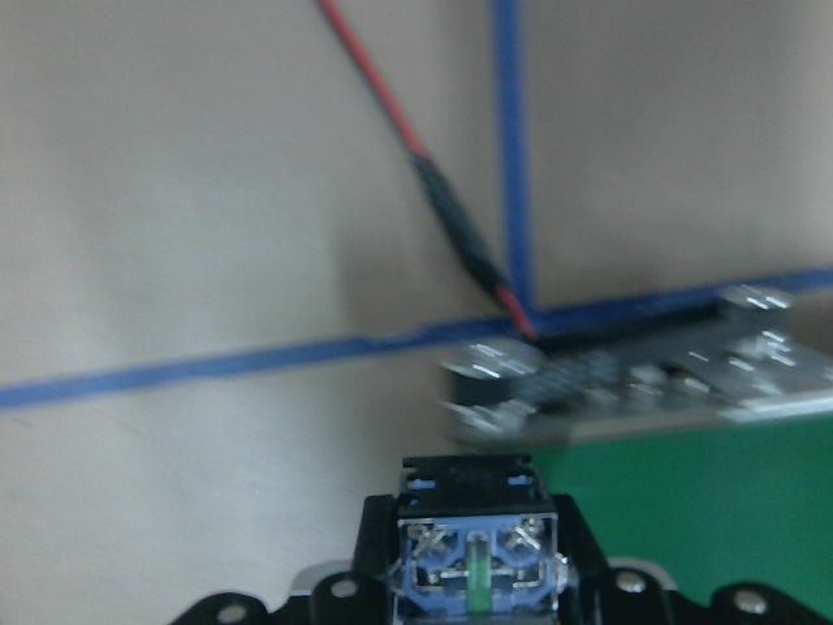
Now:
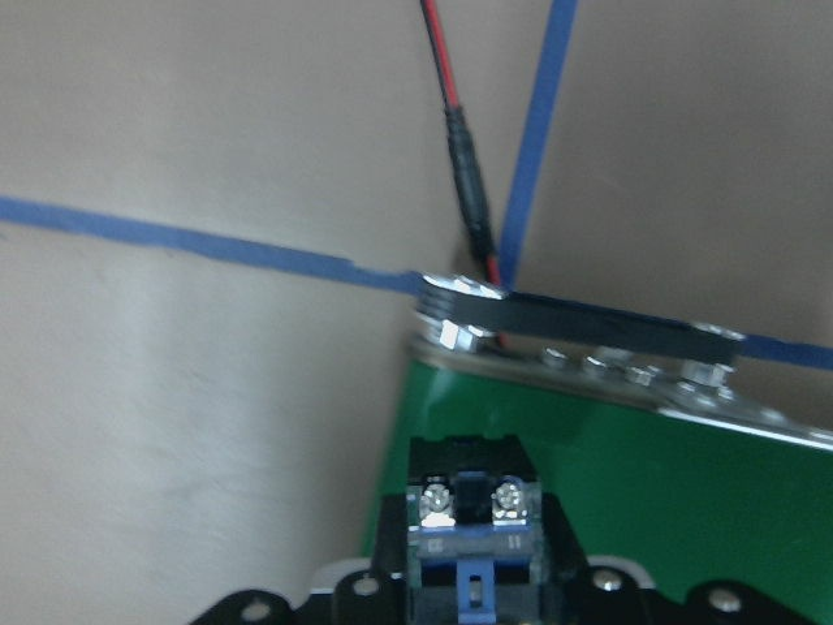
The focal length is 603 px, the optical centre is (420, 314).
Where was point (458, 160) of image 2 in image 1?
[441, 205]
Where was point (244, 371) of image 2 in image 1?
[299, 468]
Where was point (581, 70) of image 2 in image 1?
[538, 71]
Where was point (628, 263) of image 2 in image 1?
[641, 248]
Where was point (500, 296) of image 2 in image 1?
[532, 366]
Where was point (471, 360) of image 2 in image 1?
[522, 436]
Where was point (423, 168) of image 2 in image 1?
[408, 223]
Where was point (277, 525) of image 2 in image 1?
hidden
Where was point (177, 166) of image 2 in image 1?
[167, 301]
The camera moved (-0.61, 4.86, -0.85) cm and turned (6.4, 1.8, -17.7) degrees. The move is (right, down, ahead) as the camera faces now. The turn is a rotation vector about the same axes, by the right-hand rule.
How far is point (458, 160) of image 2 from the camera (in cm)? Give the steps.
Match in image 1: (441, 205)
Lens distortion: small
Without the rotation = (441, 205) rotated by (-6.4, -1.8, 17.7) degrees = (444, 281)
Shift in y = 281 - 160 = 121 px
Pixels from centre = 281 - 314 = -33 px
Depth = (focal length * move down - pixels from centre * move ahead) / shift = (603 * 4.86 - (-33) * (-0.85)) / 121 = (2930.58 - 28.05) / 121 = 2902.53 / 121 = 24.0 cm
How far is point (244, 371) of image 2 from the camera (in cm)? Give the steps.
Match in image 1: (299, 468)
Lens distortion: small
Without the rotation = (299, 468) rotated by (-6.4, -1.8, 17.7) degrees = (222, 493)
Shift in y = 493 - 371 = 122 px
Pixels from centre = 493 - 314 = 179 px
Depth = (focal length * move down - pixels from centre * move ahead) / shift = (603 * 4.86 - 179 * (-0.85)) / 122 = (2930.58 - (-152.15)) / 122 = 3082.73 / 122 = 25.3 cm
